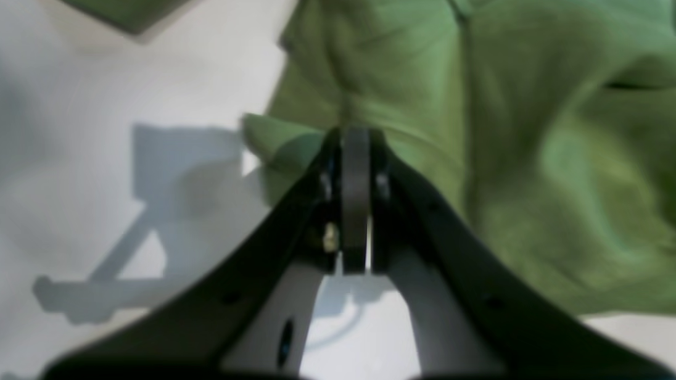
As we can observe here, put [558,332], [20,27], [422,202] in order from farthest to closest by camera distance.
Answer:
[20,27], [422,202], [558,332]

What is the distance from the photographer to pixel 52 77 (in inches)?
5.34

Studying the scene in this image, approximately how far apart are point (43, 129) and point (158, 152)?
0.041 m

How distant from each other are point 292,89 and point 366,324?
0.404 feet

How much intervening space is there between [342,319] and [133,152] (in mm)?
123

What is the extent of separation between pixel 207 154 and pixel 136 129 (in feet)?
0.095

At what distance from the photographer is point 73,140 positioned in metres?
0.140

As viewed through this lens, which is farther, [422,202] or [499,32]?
[499,32]

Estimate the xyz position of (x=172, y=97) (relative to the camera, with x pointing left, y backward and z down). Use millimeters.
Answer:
(69, -145, -39)

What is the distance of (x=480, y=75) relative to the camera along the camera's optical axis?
167 mm

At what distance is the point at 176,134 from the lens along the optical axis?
14.7cm

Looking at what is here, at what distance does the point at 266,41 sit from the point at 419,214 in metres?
0.112

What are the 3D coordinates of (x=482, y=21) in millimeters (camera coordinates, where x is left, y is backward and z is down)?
(-73, -164, -85)

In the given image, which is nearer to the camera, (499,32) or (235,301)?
(235,301)

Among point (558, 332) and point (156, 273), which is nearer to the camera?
point (558, 332)

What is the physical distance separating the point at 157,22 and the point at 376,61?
9.0 centimetres

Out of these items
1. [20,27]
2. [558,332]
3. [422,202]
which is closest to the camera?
[558,332]

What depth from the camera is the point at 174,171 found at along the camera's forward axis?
0.490 ft

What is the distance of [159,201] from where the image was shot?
15.0 centimetres

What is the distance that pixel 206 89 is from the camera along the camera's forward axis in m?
0.146

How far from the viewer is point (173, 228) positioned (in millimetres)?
153

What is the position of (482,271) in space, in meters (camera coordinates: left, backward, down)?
(-0.027, -0.061, 0.015)

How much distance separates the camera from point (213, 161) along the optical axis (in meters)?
0.152
